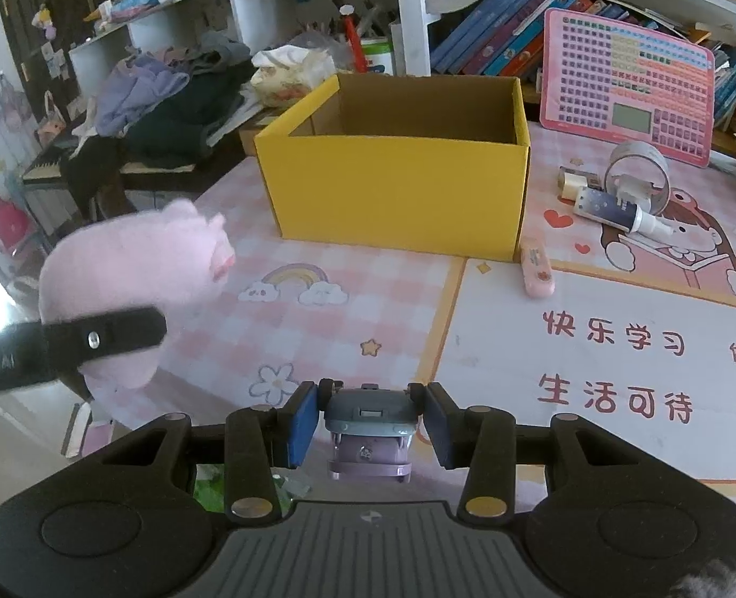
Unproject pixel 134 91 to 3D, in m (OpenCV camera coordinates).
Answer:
(-0.448, -0.397, 0.594)

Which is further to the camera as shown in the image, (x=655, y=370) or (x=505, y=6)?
(x=505, y=6)

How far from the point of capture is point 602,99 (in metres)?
0.502

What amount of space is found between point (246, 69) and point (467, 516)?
78.4 centimetres

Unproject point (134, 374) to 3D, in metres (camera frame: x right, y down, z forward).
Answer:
(-0.110, 0.035, 0.163)

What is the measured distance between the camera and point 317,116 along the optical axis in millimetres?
441

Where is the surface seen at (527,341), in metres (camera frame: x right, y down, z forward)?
(0.124, 0.033, 0.293)

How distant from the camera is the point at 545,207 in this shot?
16.23 inches

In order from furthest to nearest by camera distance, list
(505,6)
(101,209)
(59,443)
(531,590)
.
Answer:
(59,443), (101,209), (505,6), (531,590)

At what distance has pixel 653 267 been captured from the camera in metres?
0.331

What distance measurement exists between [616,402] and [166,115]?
0.754 metres

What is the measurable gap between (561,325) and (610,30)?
53.5 cm

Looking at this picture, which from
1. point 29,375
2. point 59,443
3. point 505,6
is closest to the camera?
point 29,375

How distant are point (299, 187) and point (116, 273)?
23.2 cm

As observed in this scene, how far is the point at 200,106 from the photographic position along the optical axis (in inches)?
22.88

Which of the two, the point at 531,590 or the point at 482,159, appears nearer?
the point at 531,590

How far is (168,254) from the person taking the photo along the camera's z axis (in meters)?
0.167

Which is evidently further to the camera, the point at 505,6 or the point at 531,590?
the point at 505,6

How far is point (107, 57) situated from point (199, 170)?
1.039 metres

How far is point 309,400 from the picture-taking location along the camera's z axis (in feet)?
0.405

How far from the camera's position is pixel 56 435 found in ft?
3.522

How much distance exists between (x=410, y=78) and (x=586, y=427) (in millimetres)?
470

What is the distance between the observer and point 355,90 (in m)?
0.475
